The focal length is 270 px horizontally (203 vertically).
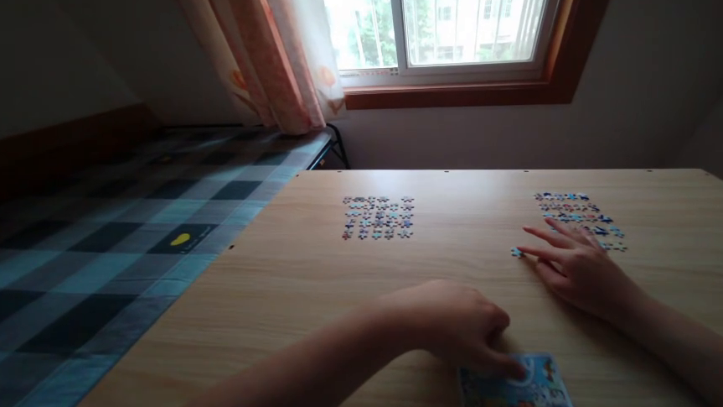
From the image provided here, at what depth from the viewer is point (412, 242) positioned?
431 mm

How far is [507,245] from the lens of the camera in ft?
1.270

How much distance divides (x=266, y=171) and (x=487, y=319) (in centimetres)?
87.5

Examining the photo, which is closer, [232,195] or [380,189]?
[380,189]

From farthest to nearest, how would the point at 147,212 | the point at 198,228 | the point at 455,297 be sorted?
the point at 147,212, the point at 198,228, the point at 455,297

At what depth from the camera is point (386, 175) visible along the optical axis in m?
0.621

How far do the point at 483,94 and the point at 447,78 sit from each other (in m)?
0.190

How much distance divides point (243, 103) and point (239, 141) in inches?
7.95

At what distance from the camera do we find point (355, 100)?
3.529ft

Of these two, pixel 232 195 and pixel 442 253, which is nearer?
pixel 442 253

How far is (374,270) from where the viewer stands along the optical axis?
0.399 metres

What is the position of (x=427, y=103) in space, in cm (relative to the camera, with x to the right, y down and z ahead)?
(27.0, -54.8, 101.6)

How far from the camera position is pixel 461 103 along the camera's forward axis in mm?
985

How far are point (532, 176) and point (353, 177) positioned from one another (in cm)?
39.5

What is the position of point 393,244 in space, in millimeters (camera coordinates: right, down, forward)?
(53, 83, 436)

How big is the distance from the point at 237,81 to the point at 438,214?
1.043 metres

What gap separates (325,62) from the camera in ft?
3.177

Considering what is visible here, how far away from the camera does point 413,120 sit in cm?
109.8

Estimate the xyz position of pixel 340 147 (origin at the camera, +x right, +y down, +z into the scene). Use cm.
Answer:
(-9.5, -34.9, 125.8)

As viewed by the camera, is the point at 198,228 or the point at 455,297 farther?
the point at 198,228

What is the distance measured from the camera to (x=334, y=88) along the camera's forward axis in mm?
1044

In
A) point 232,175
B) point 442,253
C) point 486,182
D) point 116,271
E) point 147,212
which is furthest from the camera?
point 232,175

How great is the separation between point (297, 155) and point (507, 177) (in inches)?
30.18
